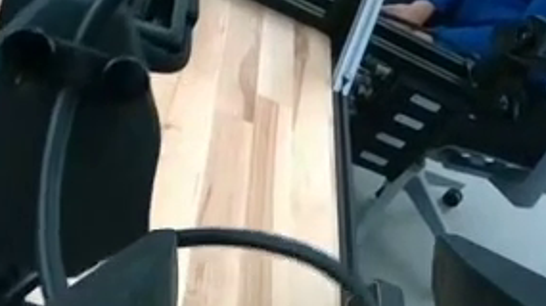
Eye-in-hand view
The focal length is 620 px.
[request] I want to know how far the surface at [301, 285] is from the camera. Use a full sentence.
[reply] Looking through the camera, the surface at [301, 285] is about 52.8 cm away.
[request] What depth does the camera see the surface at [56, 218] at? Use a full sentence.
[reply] Along the camera's viewing axis, the surface at [56, 218] is 16.1 cm out.
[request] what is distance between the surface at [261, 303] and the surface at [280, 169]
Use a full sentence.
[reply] The vector from the surface at [261, 303] to the surface at [280, 169] has a length of 15.2 cm.
